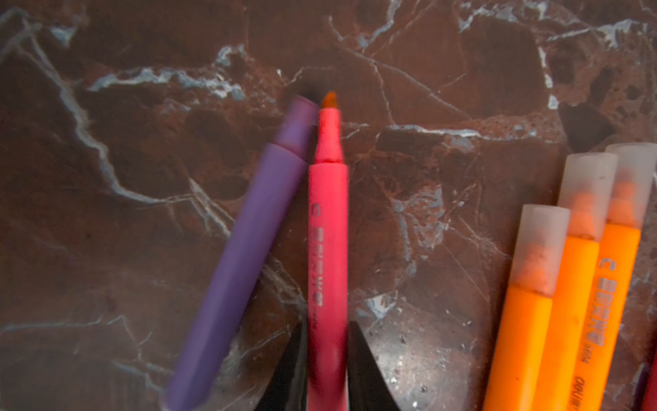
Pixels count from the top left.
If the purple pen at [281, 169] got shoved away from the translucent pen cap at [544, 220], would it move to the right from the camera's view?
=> No
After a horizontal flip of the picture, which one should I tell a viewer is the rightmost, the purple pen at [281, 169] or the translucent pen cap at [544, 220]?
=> The purple pen
